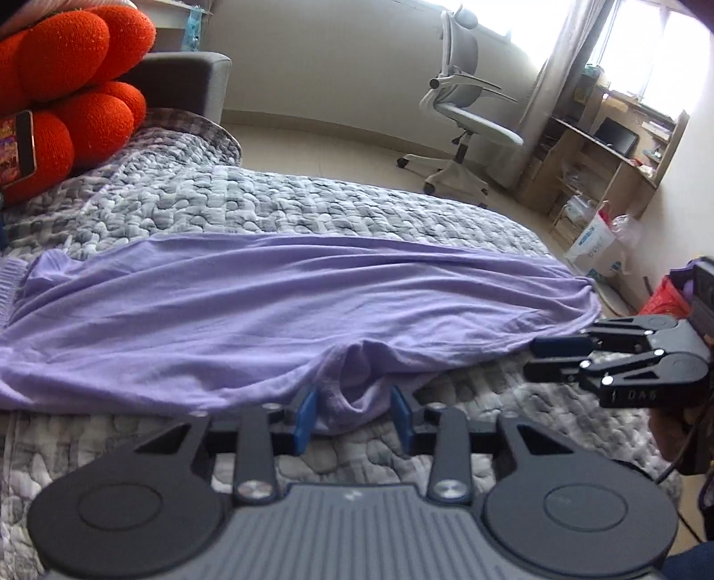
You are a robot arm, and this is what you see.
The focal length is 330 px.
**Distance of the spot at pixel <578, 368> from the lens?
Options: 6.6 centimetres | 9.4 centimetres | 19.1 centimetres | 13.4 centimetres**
19.1 centimetres

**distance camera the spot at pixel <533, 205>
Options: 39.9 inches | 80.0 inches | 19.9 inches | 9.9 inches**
80.0 inches

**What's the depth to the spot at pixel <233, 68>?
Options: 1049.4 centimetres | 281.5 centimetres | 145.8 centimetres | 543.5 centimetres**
145.8 centimetres

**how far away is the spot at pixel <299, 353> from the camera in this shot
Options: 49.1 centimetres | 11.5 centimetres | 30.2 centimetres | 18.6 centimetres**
18.6 centimetres

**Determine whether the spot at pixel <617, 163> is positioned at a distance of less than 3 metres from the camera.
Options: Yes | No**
Yes

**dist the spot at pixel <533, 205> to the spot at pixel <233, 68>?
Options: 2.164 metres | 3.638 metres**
2.164 metres

